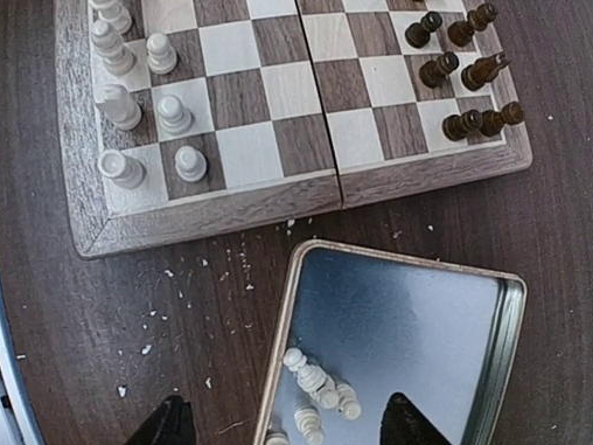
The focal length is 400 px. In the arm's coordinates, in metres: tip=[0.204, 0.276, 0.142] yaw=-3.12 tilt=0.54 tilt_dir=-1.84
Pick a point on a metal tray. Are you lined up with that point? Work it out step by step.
Metal tray: at (423, 328)
Spot straight below the gripper: (247, 322)
Gap right in the image ≈ 0.111 m
Gap up in the image ≈ -0.013 m
Image right, in the arm's axes = (cos(yaw), sin(yaw)) = (cos(-3.12), sin(-3.12)) = (-1.000, -0.022)
Image up, in the arm's axes = (-sin(yaw), cos(yaw)) = (0.022, -1.000)
Move = gap right × image right + gap up × image up = 0.111 × (-1.000, -0.022) + (-0.013) × (0.022, -1.000) = (-0.111, 0.011) m
Target = tip + move = (0.204, 0.276) + (-0.111, 0.011) = (0.093, 0.287) m
Length of the move = √((-0.111)² + 0.011²) = 0.112 m
Lined up (within 0.02 m)? 0.112 ≥ 0.02, so no
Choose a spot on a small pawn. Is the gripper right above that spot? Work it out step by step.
Small pawn: at (161, 54)
Spot straight below the gripper: (247, 322)
Gap right in the image ≈ -0.045 m
Gap up in the image ≈ 0.136 m
Image right, in the arm's axes = (cos(yaw), sin(yaw)) = (cos(-3.12), sin(-3.12)) = (-1.000, -0.022)
Image up, in the arm's axes = (-sin(yaw), cos(yaw)) = (0.022, -1.000)
Move = gap right × image right + gap up × image up = -0.045 × (-1.000, -0.022) + 0.136 × (0.022, -1.000) = (0.048, -0.135) m
Target = tip + move = (0.204, 0.276) + (0.048, -0.135) = (0.252, 0.141) m
Length of the move = √(0.048² + (-0.135)²) = 0.143 m
Lined up (within 0.02 m)? 0.143 ≥ 0.02, so no
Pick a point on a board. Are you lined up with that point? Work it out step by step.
Board: at (286, 19)
Spot straight below the gripper: (247, 322)
Gap right in the image ≈ 0.020 m
Gap up in the image ≈ 0.170 m
Image right, in the arm's axes = (cos(yaw), sin(yaw)) = (cos(-3.12), sin(-3.12)) = (-1.000, -0.022)
Image up, in the arm's axes = (-sin(yaw), cos(yaw)) = (0.022, -1.000)
Move = gap right × image right + gap up × image up = 0.020 × (-1.000, -0.022) + 0.170 × (0.022, -1.000) = (-0.016, -0.170) m
Target = tip + move = (0.204, 0.276) + (-0.016, -0.170) = (0.188, 0.106) m
Length of the move = √((-0.016)² + (-0.170)²) = 0.171 m
Lined up (within 0.02 m)? 0.171 ≥ 0.02, so no
